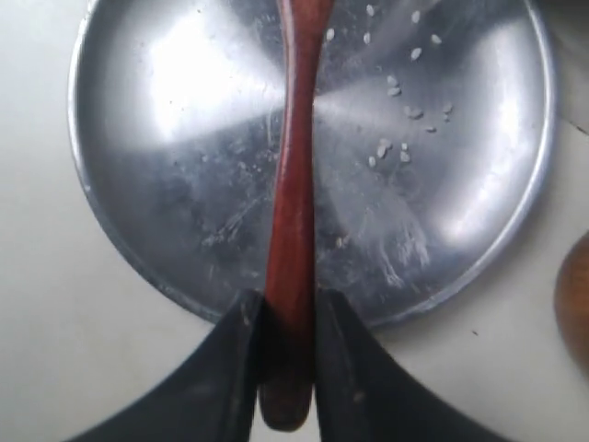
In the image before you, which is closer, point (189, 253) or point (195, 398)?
point (195, 398)

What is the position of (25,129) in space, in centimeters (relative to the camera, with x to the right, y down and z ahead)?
(-12.2, -3.3, 20.8)

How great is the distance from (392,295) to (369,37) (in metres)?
0.111

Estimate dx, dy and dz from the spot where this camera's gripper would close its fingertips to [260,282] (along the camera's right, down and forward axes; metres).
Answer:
(-0.013, 0.001, 0.069)

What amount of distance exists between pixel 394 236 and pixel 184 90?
0.111 metres

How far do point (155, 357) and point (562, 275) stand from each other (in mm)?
164

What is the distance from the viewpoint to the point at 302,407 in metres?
0.113

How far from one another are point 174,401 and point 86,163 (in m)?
0.154

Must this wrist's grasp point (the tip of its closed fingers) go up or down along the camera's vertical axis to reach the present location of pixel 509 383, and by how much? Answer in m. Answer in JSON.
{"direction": "down", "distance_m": 0.042}

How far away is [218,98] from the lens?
201 millimetres

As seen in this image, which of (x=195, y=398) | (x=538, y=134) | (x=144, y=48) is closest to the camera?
(x=195, y=398)

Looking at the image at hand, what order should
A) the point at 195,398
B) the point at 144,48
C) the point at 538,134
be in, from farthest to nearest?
1. the point at 144,48
2. the point at 538,134
3. the point at 195,398

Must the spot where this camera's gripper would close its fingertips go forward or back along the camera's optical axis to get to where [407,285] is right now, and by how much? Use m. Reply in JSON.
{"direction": "forward", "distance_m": 0.064}

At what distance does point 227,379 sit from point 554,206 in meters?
0.171

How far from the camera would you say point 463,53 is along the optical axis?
19.7cm

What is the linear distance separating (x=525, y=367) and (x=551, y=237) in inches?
2.16

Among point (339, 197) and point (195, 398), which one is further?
point (339, 197)

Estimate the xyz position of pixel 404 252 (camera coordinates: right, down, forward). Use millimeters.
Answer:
(46, 21, 189)

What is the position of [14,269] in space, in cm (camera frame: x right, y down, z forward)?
(-12.3, 2.9, 20.2)

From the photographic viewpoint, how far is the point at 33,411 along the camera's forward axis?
19.5cm

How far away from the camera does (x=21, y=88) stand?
0.210 metres

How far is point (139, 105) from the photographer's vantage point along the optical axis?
0.665 feet

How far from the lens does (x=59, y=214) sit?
20.3 cm

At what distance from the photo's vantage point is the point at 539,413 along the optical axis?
0.607ft

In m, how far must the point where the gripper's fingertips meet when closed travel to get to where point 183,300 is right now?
0.078

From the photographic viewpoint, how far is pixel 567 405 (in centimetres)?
18.5

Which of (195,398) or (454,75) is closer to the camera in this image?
(195,398)
